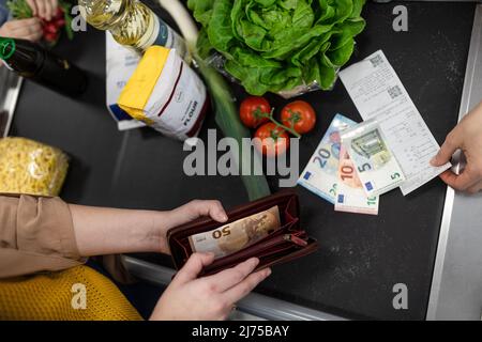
**Question:** How far back from the lens is the open wallet located at (259, 248)? Tell me briefly.
**Answer:** Around 97.5 centimeters.

**Question:** What's the end-to-end length of the 50 euro banknote located at (237, 234)? Tell me briefly.
**Answer:** Looks like 13.6 centimeters.

**Question:** what's the real distance the 50 euro banknote located at (237, 234) to the open wallet located at (259, 248)
Tell me briefly.
**Answer:** Roughly 4.8 centimeters in a straight line.

